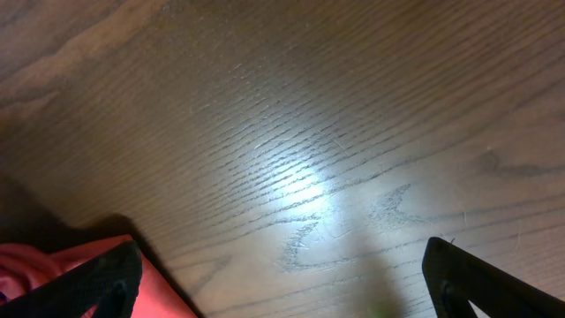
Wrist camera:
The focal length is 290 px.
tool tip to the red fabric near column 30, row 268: 24.1 cm.
